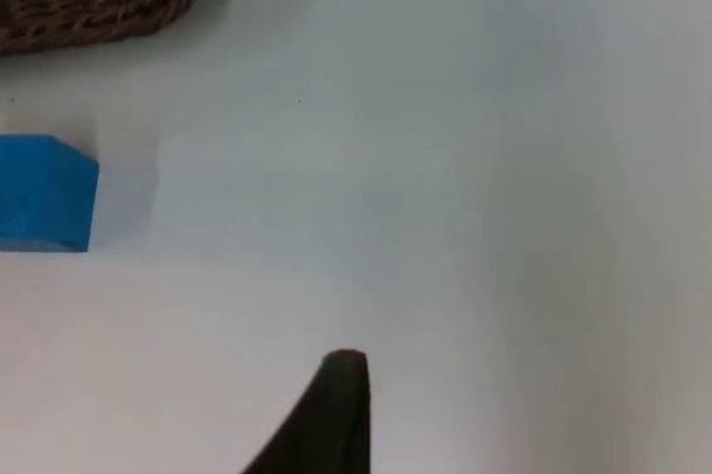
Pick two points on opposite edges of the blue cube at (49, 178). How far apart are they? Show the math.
True span ≈ 5.8 cm
Edge pixels: (49, 135), (49, 251)
Span in pixels = 251 - 135 = 116 px
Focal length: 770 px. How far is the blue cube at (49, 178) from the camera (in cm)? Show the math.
Distance from the camera = focal length * true span / span in pixels = 770 * 5.8 / 116 = 38.5 cm
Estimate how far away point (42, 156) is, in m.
0.356
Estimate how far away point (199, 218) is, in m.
0.394
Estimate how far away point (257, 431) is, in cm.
36.5
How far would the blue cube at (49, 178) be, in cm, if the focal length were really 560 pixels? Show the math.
Distance from the camera = focal length * true span / span in pixels = 560 * 5.8 / 116 = 28.0 cm
